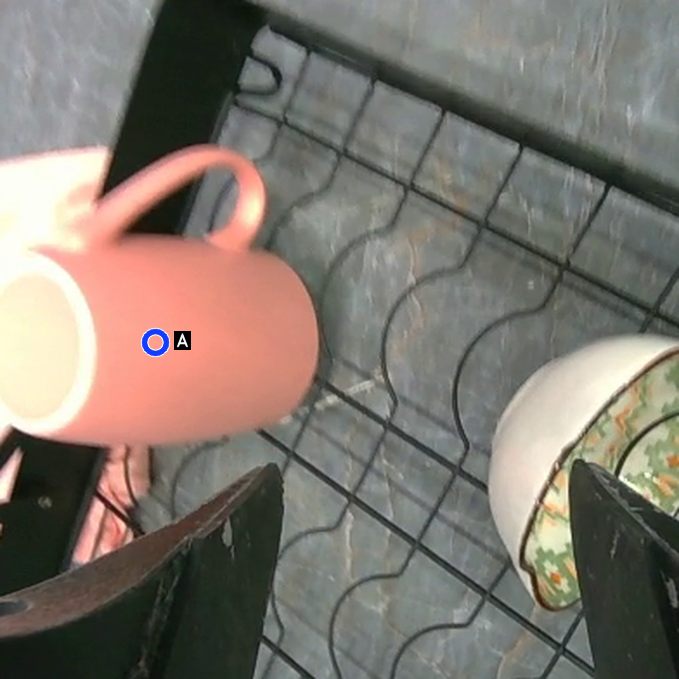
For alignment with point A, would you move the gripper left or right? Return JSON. {"answer": "left"}
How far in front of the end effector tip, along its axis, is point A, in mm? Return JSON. {"answer_mm": 72}
